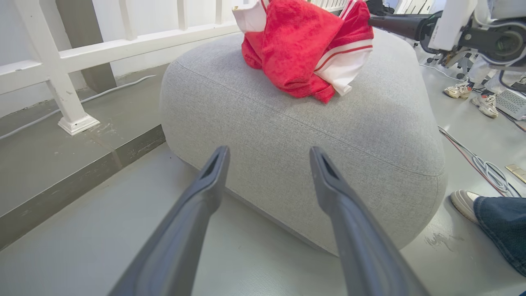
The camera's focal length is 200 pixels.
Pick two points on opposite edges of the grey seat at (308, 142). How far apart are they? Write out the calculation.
Real span ~ 53.6 cm
Opposite edges: (169, 148), (442, 138)
Span in pixels = sqrt((442 - 169)**2 + (148 - 138)**2) = 273 px
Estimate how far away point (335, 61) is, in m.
0.301
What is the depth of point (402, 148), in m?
0.282
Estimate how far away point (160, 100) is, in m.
0.420
